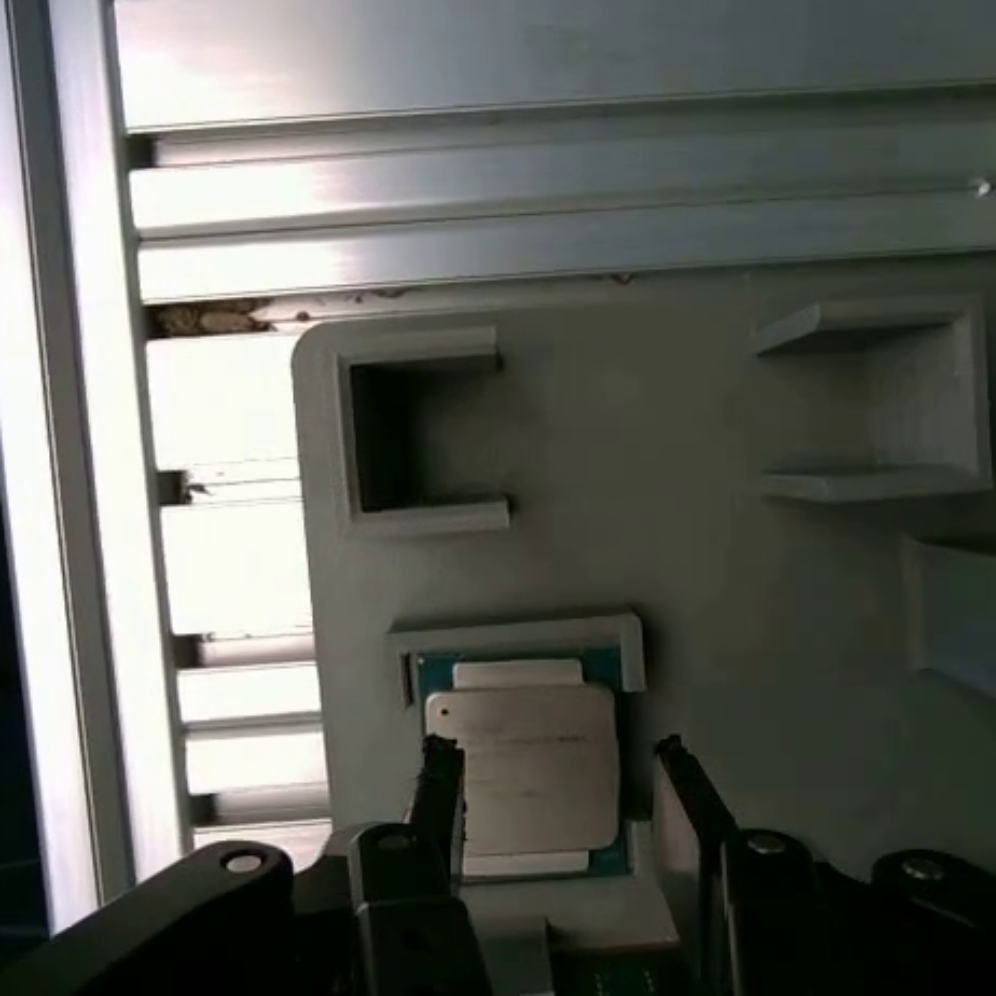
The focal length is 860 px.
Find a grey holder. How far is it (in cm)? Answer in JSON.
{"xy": [904, 358], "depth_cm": 18.2}
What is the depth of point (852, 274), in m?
0.21
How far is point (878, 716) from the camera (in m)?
0.21
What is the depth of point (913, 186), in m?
0.20
